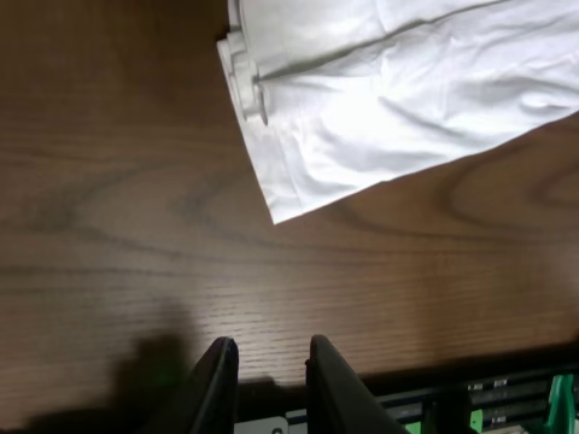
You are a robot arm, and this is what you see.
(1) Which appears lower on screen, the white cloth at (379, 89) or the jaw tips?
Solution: the jaw tips
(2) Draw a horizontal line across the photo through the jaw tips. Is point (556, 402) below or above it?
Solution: below
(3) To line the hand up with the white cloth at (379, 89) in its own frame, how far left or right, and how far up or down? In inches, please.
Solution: right 3.2 and up 1.3
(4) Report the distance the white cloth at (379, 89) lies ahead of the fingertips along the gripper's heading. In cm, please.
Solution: 21.7
